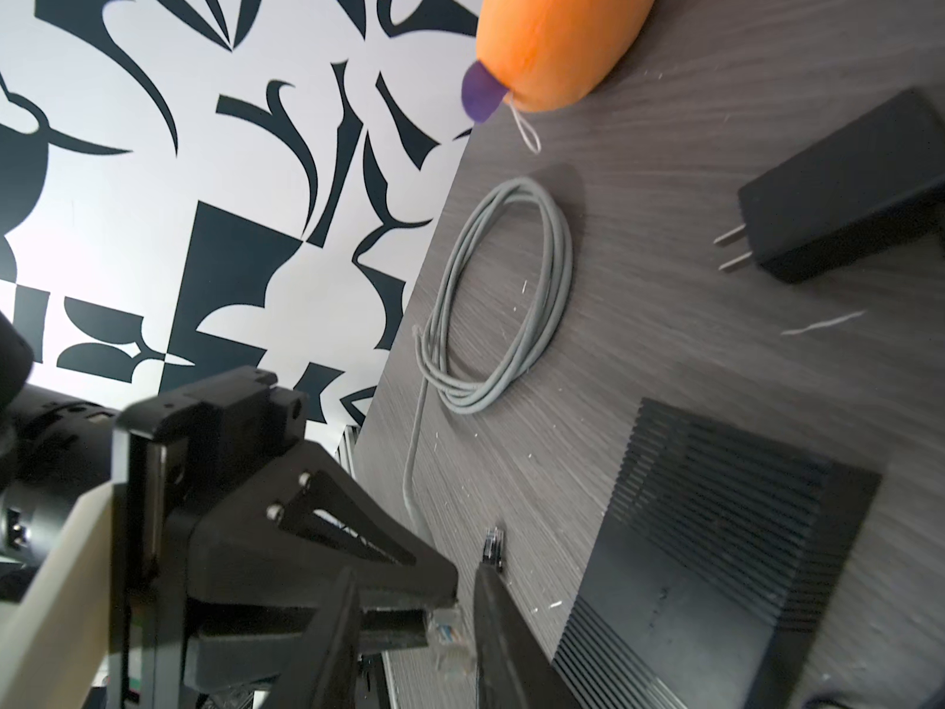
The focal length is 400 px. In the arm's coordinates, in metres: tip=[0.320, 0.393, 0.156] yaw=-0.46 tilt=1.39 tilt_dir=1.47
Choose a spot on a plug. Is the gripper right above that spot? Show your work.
Plug: at (857, 195)
Where the gripper would land: (704, 619)
Gap right in the picture ≈ 0.101 m
Gap up in the picture ≈ 0.094 m
Picture right, in the arm's axes = (cos(yaw), sin(yaw)) = (cos(-0.46), sin(-0.46)) = (0.896, -0.444)
Picture up, in the arm's axes = (-sin(yaw), cos(yaw)) = (0.444, 0.896)
Move = gap right × picture right + gap up × picture up = 0.101 × (0.896, -0.444) + 0.094 × (0.444, 0.896) = (0.132, 0.039) m
Target = tip + move = (0.320, 0.393) + (0.132, 0.039) = (0.452, 0.432) m
Distance to move = √(0.132² + 0.039²) = 0.138 m
Lined up (within 0.02 m)? 0.138 ≥ 0.02, so no
